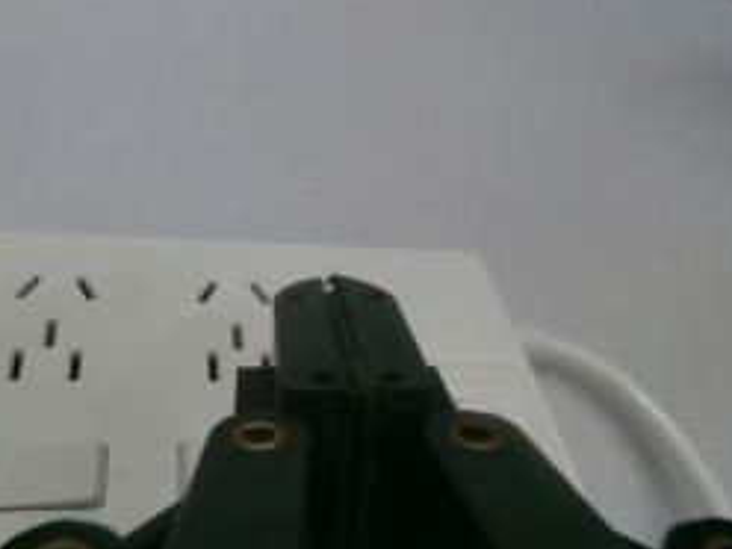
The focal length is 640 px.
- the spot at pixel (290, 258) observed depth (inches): 7
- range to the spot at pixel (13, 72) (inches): 10
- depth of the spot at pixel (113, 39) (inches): 11
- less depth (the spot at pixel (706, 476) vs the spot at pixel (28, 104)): spot at pixel (706, 476)
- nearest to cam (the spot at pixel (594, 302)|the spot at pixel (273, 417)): spot at pixel (273, 417)
